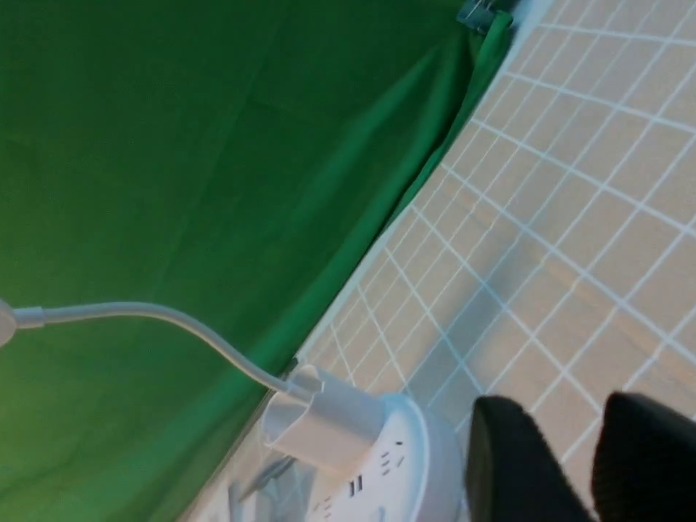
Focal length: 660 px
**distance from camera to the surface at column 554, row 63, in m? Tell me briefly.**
The camera sees the surface at column 554, row 63 at a depth of 0.536m.

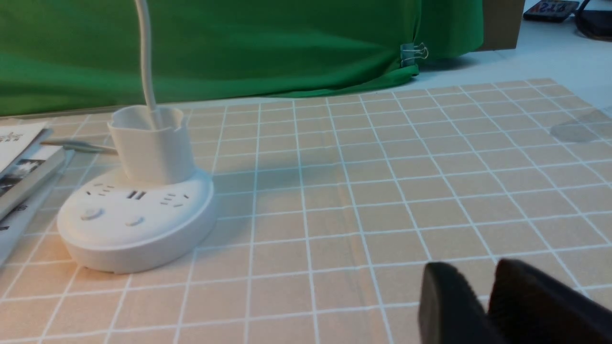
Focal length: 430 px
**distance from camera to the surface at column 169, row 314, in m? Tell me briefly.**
The camera sees the surface at column 169, row 314 at a depth of 0.314m.

